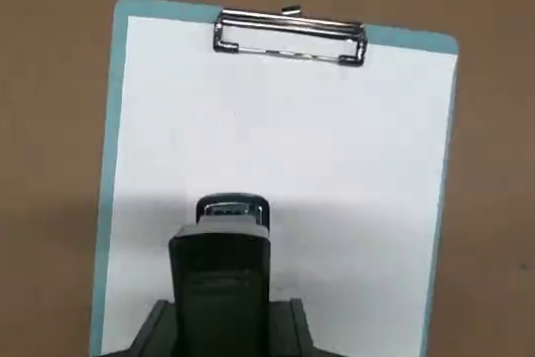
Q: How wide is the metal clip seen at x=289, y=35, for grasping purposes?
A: about 3.2 centimeters
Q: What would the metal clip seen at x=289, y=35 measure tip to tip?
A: about 9.6 centimeters
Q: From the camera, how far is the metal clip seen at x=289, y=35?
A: about 24.4 centimeters
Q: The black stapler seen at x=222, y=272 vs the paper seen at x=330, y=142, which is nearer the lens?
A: the black stapler
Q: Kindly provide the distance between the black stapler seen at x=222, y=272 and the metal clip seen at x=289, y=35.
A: about 18.2 centimeters
